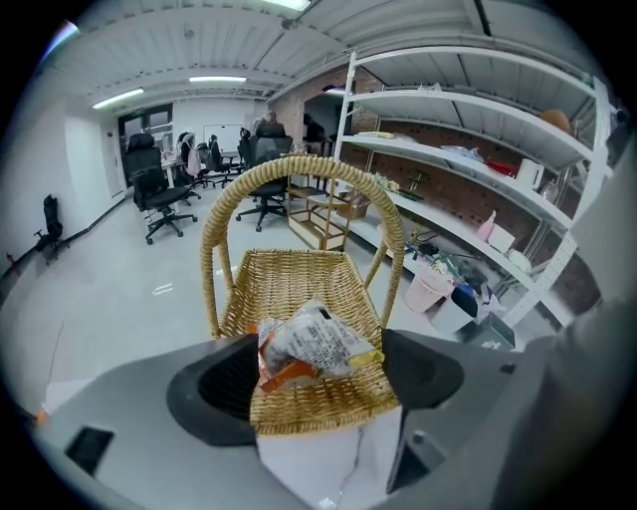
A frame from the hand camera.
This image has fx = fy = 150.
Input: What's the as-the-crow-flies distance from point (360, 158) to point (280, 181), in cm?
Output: 119
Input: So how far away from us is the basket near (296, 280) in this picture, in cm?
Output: 20
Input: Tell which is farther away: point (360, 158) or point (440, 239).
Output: point (360, 158)
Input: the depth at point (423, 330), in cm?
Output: 84
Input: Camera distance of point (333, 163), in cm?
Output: 7
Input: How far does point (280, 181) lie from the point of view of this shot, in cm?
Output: 156
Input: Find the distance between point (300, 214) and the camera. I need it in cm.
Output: 172
